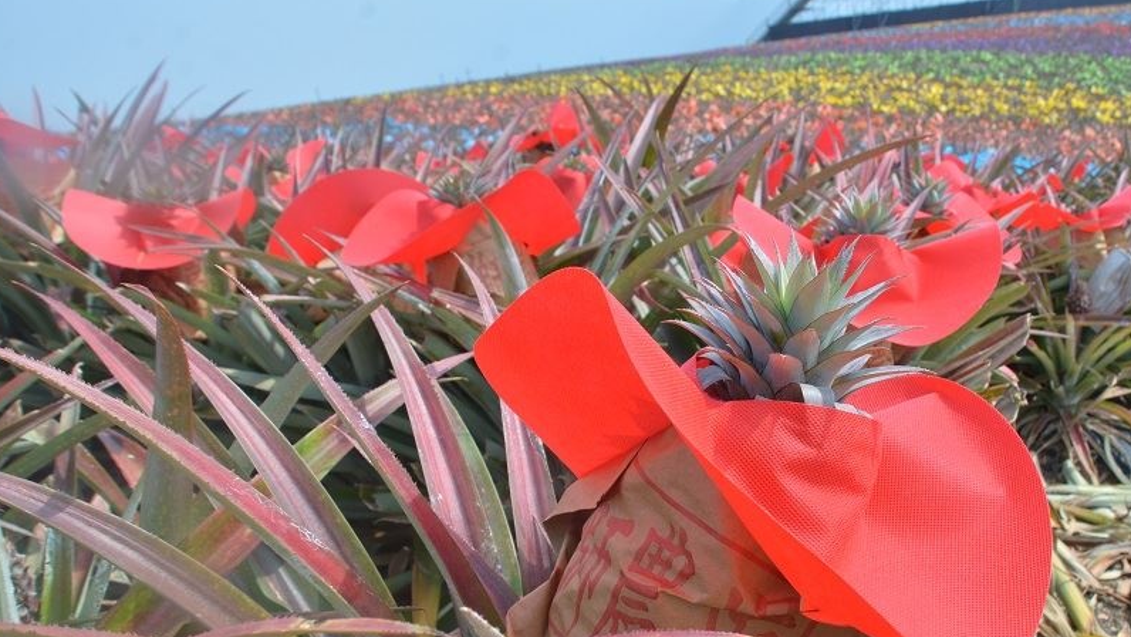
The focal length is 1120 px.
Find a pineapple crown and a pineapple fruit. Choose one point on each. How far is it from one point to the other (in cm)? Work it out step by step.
Pineapple crown: pixel (789, 333), depth ≈ 59.6 cm
Pineapple fruit: pixel (701, 539), depth ≈ 59.2 cm
Difference in the image plane ≈ 11.9 cm
Depth difference = 59.6 − 59.2 = 0.4 cm
Total distance = √(difference in the image plane² + depth difference²) = √(11.9² + 0.4²) = 11.9 cm
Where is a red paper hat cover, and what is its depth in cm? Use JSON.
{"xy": [812, 478], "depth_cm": 54.6}
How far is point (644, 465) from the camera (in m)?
0.613
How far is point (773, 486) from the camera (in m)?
0.542
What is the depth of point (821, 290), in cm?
57.7
